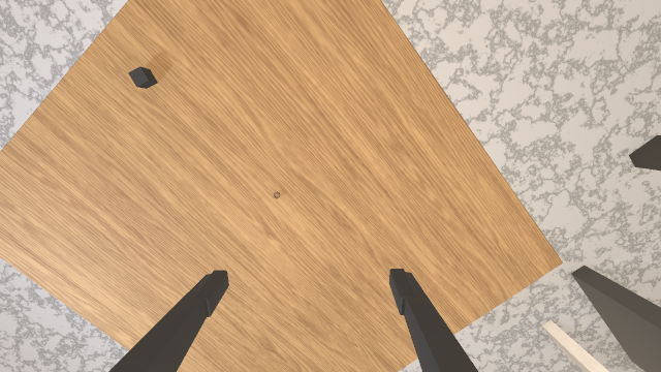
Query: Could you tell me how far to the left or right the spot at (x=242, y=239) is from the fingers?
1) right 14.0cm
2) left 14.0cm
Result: 2
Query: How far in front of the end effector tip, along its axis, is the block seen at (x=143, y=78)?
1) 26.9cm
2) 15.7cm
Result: 1
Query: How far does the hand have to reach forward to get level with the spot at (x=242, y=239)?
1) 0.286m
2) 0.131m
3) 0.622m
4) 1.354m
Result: 1
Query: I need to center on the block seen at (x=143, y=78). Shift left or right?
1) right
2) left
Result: 2
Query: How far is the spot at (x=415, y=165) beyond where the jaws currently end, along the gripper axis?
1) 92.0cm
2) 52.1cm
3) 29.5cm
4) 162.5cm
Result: 3
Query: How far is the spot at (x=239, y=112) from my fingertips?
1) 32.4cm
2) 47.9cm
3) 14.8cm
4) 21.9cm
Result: 1
